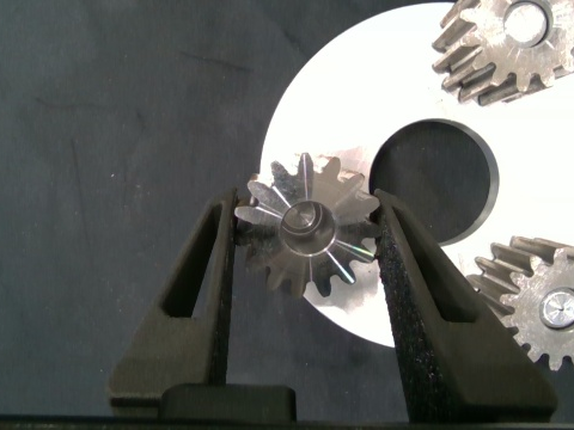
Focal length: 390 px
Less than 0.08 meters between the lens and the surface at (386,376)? no
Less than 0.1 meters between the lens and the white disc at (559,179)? no
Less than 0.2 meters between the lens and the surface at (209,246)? yes
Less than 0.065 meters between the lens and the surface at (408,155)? no
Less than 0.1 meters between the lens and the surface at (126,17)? no
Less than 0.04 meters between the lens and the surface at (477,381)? no
